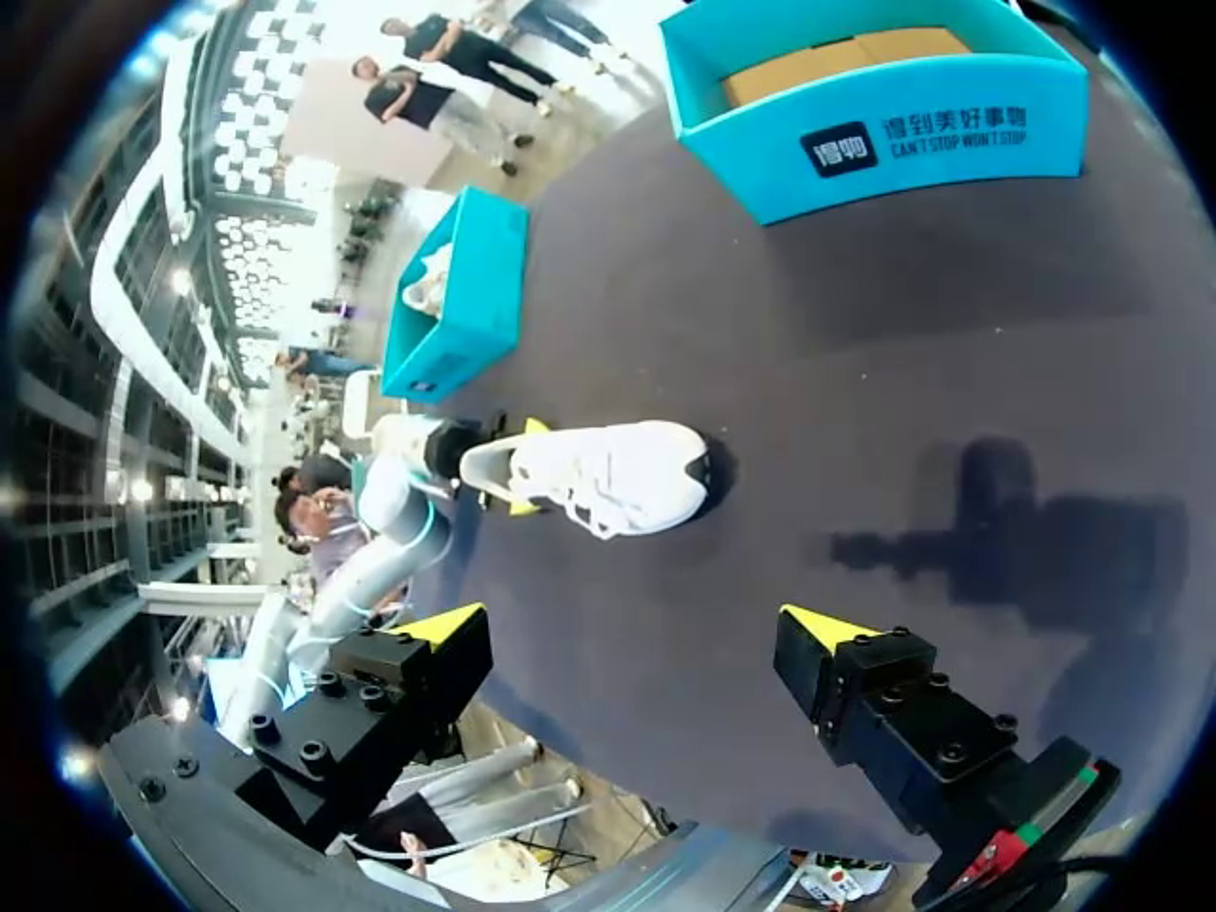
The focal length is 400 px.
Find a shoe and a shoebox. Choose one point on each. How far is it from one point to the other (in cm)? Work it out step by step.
Shoe: at (622, 479), depth: about 34.3 cm
Shoebox: at (432, 356), depth: about 58.7 cm
Difference in the image plane: about 38.0 cm
Depth difference = 58.7 - 34.3 = 24.4 cm
Total distance = sqrt(difference in the image plane^2 + depth difference^2) = sqrt(38.0^2 + 24.4^2) = 45.2 cm
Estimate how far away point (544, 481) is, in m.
0.390
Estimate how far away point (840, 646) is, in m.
0.079
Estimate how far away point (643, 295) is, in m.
0.428
